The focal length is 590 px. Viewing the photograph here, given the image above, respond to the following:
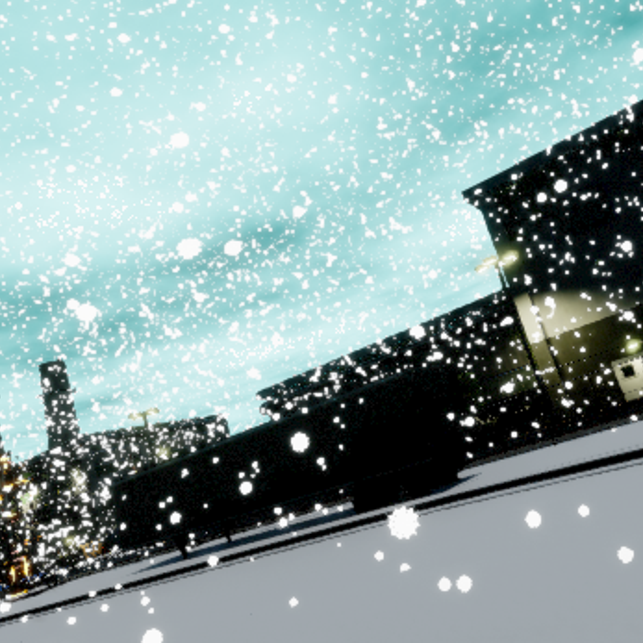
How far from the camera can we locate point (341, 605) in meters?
8.80

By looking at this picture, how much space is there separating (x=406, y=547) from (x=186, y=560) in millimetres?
14190

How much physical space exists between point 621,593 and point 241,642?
5.54m

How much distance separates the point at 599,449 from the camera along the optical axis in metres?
14.4

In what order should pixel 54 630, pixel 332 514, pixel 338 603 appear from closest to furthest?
1. pixel 338 603
2. pixel 54 630
3. pixel 332 514

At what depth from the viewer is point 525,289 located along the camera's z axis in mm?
35131

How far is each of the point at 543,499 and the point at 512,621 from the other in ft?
22.0

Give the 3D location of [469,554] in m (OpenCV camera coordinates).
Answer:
(2.33, 3.57, 9.05)

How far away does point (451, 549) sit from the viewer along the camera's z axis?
9.95 metres

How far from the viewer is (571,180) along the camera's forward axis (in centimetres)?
3398

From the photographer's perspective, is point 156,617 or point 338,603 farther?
point 156,617

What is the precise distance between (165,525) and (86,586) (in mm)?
6090

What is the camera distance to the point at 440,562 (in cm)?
927

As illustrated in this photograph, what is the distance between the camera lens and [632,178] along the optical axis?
31891 millimetres

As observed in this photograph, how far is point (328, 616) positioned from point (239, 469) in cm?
1397

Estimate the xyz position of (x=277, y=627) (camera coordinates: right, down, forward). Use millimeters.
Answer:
(-557, 4343, 8853)

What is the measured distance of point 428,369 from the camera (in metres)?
18.1

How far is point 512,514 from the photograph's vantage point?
11243mm

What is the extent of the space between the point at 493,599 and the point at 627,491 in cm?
449

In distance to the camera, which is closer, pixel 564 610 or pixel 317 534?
pixel 564 610

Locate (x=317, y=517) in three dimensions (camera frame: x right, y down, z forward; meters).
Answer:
(0.04, 7.34, 22.90)

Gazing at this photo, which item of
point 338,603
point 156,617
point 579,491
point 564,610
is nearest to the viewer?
point 564,610

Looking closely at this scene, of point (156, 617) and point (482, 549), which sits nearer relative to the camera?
point (482, 549)
